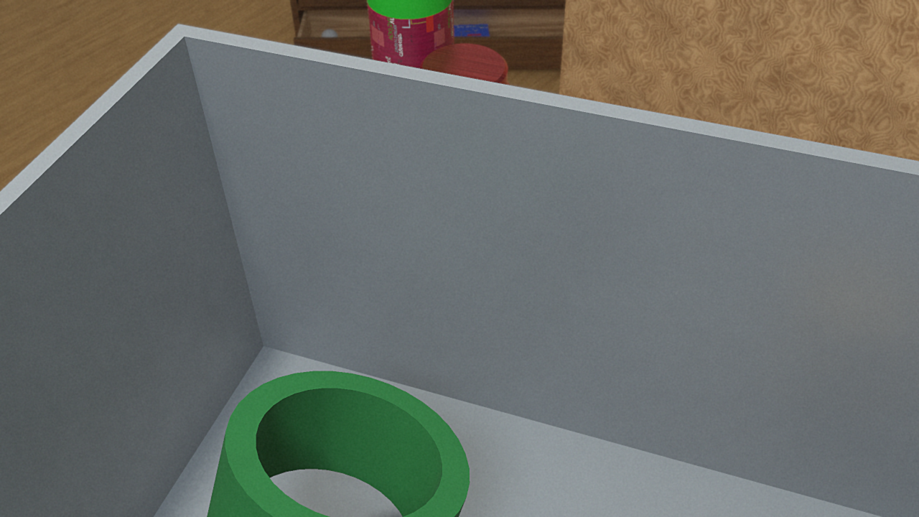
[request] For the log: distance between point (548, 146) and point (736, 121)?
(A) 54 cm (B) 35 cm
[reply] A
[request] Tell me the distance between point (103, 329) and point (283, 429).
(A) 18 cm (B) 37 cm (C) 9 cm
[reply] C
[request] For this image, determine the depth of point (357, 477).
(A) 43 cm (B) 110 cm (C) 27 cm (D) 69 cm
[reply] A
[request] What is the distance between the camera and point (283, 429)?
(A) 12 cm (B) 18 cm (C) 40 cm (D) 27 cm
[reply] C
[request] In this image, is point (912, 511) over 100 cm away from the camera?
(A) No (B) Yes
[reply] A
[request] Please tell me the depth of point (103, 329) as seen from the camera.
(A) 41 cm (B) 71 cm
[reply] A
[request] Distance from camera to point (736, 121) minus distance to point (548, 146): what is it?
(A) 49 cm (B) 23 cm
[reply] A
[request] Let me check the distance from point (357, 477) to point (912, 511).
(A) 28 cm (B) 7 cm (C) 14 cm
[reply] A
